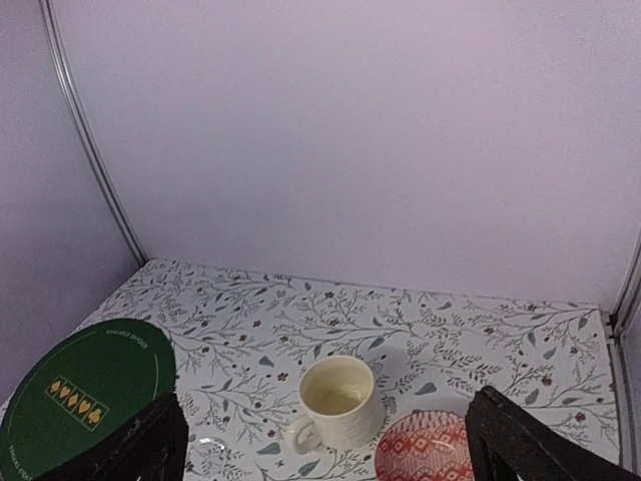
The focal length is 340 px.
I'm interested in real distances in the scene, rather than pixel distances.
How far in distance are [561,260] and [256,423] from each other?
515 millimetres

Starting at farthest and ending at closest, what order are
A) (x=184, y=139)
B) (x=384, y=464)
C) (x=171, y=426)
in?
(x=184, y=139) > (x=384, y=464) > (x=171, y=426)

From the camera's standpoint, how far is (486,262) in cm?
50.2

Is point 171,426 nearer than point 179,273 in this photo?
Yes

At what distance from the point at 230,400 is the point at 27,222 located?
67.9 centimetres

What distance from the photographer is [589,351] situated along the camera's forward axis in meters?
0.38

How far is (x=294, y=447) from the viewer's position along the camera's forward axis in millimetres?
342

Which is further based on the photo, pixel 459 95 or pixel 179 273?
pixel 179 273

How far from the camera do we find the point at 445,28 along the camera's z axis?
0.35 metres

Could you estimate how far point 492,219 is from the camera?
0.46 meters

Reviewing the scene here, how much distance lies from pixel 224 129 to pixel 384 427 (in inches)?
21.30

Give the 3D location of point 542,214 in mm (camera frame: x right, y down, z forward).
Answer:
(316, -34, 421)

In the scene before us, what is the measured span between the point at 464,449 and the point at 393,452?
0.268ft

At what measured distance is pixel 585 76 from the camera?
0.976 feet

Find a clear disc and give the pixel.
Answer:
[205,448]

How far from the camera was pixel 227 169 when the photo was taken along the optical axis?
24.66 inches

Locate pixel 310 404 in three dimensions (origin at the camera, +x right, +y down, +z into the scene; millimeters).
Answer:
(-14, 202, 384)

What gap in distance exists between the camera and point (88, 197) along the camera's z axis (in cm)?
79.3
